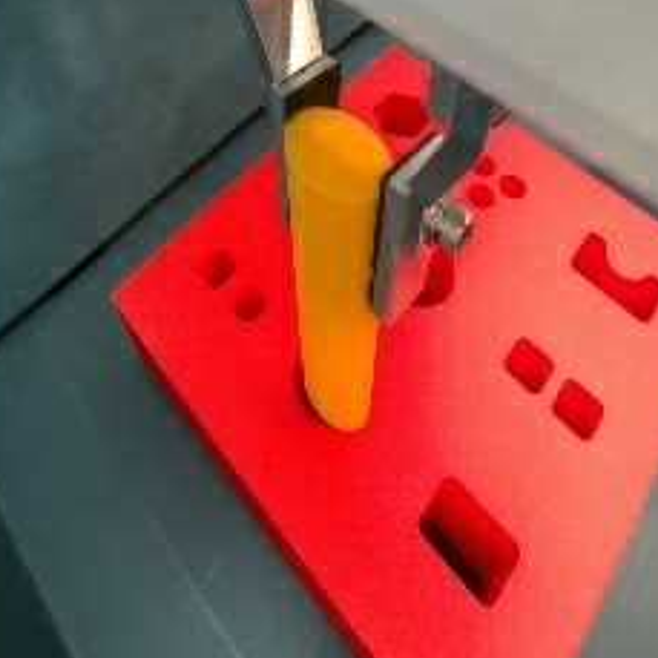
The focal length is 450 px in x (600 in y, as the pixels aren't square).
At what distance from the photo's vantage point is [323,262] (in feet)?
0.425

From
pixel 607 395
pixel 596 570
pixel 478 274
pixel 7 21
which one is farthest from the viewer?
pixel 7 21

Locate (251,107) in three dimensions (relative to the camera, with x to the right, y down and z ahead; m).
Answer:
(-0.061, -0.130, 0.354)

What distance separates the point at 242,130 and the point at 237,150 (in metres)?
0.018

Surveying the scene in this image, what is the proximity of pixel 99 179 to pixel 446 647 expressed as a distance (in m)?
0.289

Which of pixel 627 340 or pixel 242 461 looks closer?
pixel 242 461

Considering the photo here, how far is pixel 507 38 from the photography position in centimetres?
6.4

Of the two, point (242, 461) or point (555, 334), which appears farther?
point (555, 334)

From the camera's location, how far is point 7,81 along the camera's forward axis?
266mm

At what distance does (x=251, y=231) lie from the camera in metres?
0.246

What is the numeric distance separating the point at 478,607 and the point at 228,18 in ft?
1.096

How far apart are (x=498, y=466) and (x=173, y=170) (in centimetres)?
26.2

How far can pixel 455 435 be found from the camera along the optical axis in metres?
0.196

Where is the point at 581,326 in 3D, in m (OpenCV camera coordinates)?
(0.123, -0.001, 0.220)

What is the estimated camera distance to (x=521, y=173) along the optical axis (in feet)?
0.868

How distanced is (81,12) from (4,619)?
0.266 meters

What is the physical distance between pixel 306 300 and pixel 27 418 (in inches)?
7.93

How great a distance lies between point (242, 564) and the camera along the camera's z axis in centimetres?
21.9

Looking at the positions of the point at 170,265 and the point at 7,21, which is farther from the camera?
the point at 7,21

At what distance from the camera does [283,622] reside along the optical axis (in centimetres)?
20.8

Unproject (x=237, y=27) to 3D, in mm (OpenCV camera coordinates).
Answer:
(-70, -173, 343)

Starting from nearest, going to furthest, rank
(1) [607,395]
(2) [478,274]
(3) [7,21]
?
(1) [607,395] → (2) [478,274] → (3) [7,21]

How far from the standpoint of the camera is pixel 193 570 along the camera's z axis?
0.218 m
